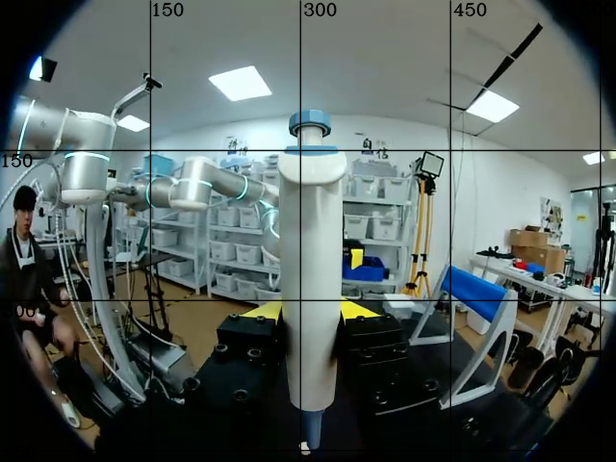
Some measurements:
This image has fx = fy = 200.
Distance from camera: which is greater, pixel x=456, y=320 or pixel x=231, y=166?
pixel x=231, y=166

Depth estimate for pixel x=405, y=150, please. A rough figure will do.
Approximately 2.4 meters.

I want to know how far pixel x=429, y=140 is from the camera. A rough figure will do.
Close to 2.4 meters.

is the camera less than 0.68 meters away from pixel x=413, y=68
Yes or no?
no

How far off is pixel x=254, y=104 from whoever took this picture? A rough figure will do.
It's roughly 2.4 meters from the lens.

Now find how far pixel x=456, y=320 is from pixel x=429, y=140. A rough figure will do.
My estimate is 2.5 meters.

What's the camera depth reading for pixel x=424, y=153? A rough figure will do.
Roughly 1.6 meters.

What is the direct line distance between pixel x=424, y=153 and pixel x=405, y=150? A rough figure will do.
Somewhere around 0.9 meters.

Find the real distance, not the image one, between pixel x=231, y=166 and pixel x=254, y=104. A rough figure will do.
About 1.0 meters.

